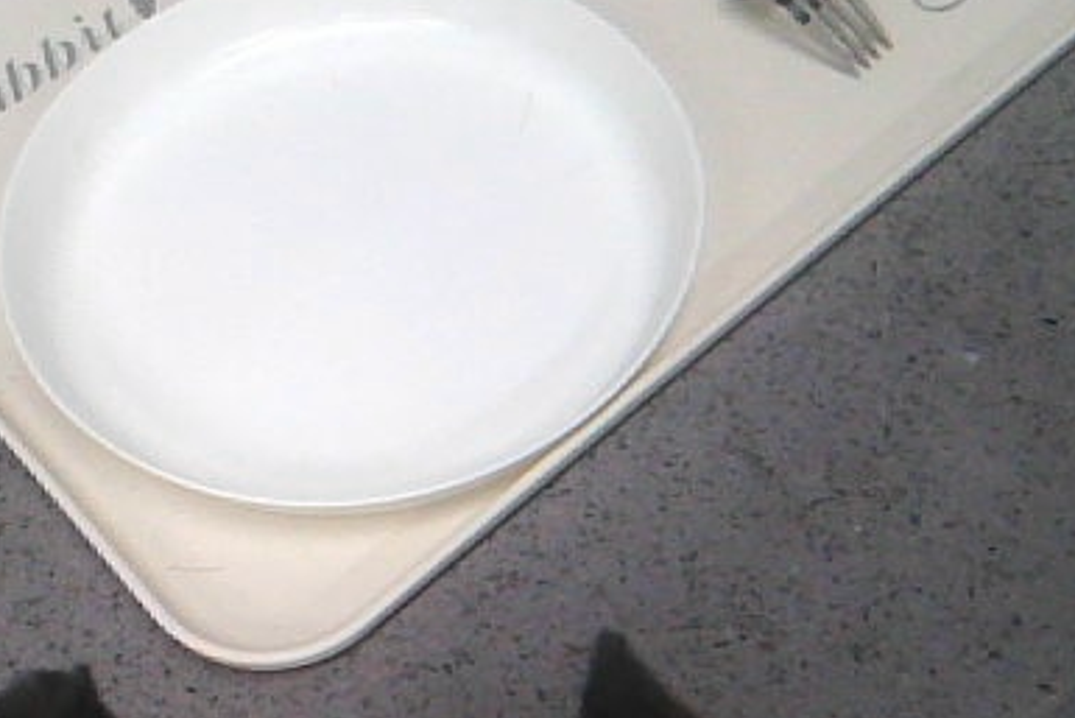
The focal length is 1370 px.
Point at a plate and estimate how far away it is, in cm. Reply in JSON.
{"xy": [350, 230], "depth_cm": 37.3}
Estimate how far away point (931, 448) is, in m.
0.324
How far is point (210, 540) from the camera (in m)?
0.331
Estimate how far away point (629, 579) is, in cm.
31.5
